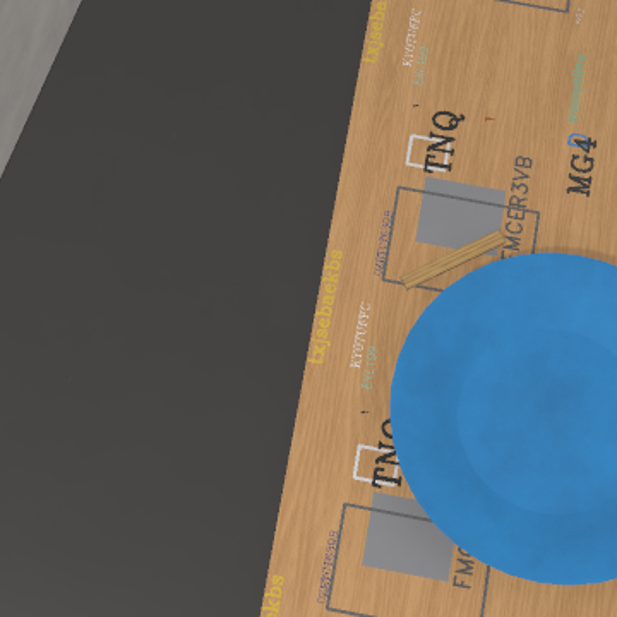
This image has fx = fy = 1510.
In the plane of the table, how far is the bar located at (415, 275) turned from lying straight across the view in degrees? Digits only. 27
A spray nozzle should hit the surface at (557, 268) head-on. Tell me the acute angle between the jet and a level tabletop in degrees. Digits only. 65
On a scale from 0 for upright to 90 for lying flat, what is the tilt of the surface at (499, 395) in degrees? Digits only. 90
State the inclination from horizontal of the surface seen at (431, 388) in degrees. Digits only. 25
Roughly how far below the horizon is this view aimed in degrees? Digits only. 74
